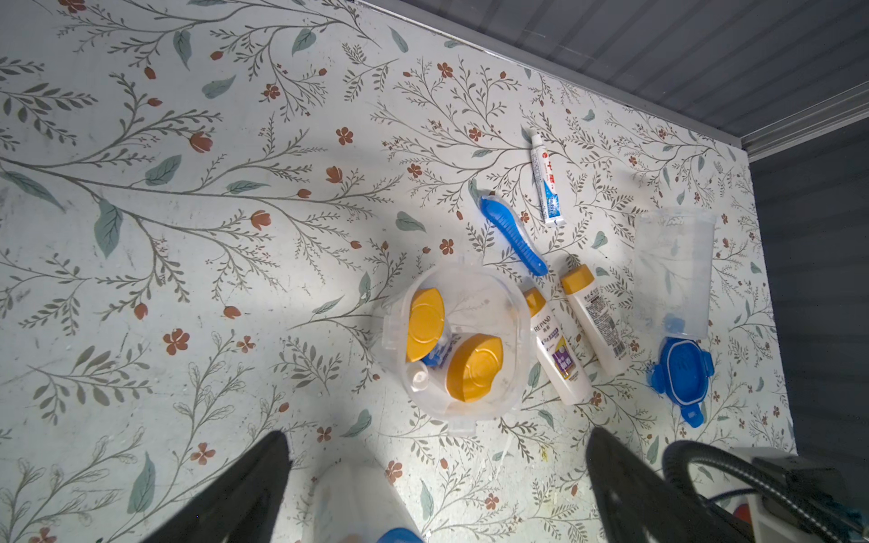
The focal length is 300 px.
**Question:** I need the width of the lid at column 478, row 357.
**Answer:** about 27 millimeters

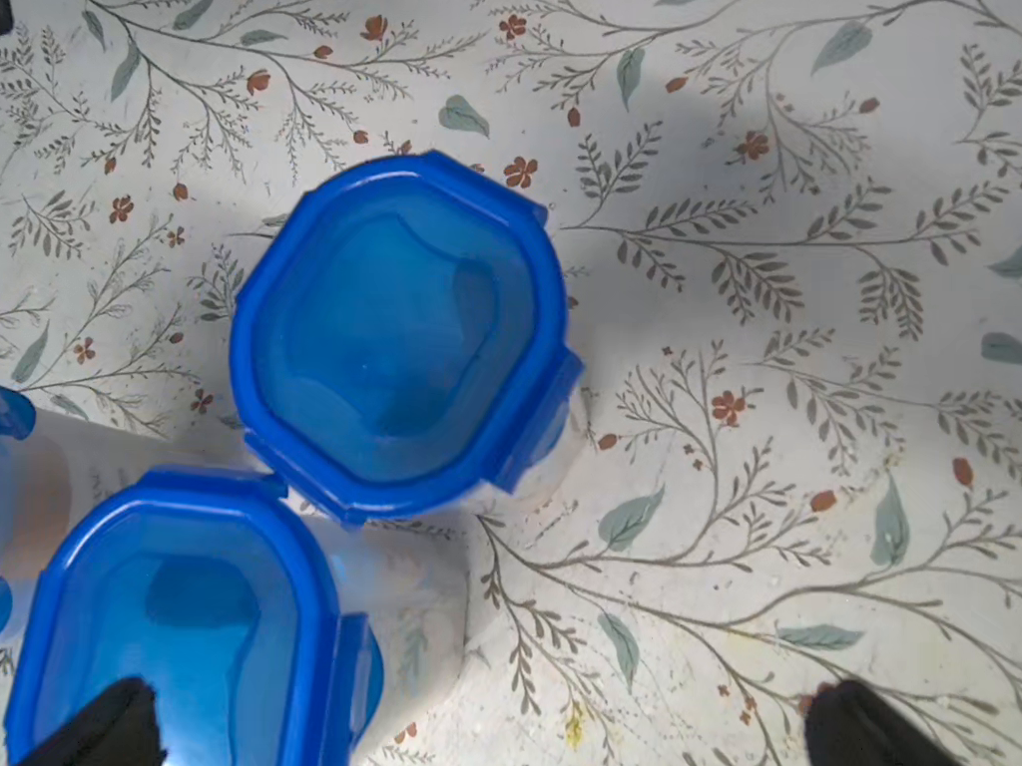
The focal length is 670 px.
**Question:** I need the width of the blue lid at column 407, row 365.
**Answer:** about 84 millimeters

